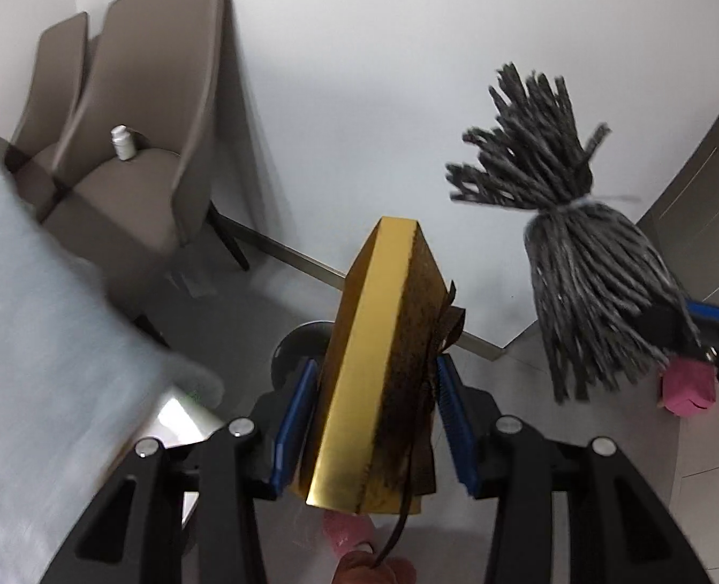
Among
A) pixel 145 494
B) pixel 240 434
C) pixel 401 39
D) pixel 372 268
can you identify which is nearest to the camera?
pixel 145 494

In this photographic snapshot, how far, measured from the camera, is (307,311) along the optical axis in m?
0.981

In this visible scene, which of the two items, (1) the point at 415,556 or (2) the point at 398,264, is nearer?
(2) the point at 398,264

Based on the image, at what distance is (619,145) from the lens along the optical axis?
0.350 metres

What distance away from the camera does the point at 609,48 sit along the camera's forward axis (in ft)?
0.819

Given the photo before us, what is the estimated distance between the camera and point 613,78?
281mm

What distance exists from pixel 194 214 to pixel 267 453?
24.31 inches

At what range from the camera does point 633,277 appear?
10.0cm

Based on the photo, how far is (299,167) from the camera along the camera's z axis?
71.4cm

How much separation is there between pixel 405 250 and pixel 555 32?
0.460m

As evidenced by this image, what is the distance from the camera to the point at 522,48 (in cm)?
32.4

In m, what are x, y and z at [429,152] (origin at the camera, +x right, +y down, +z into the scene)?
(0.123, -0.251, 0.542)

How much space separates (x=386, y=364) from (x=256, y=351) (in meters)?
0.886

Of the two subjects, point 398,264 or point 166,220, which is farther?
point 166,220

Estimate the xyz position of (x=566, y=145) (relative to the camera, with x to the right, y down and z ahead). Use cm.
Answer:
(9.5, -6.8, 11.8)

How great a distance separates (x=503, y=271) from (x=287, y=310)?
2.035ft

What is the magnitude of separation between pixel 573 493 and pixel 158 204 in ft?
2.351

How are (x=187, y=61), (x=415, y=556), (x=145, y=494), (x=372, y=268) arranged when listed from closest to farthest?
(x=145, y=494) → (x=372, y=268) → (x=187, y=61) → (x=415, y=556)

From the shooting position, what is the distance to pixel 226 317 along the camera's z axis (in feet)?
3.060

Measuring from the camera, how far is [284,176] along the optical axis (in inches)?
29.82

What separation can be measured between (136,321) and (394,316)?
62.5 cm

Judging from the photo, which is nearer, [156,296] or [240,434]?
[240,434]

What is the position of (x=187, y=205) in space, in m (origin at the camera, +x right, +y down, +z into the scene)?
(-0.323, -0.159, 0.537)
